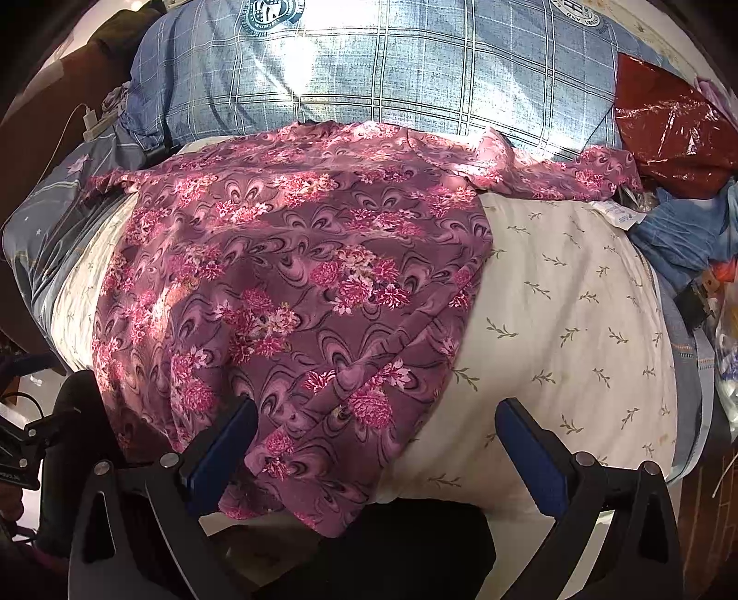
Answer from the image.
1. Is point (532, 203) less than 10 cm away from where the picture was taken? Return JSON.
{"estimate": false}
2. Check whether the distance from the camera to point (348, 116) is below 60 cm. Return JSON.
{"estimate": true}
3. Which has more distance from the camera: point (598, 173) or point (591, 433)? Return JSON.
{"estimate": "point (598, 173)"}
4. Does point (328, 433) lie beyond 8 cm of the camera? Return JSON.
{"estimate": true}
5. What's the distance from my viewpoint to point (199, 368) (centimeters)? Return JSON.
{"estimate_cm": 18.0}
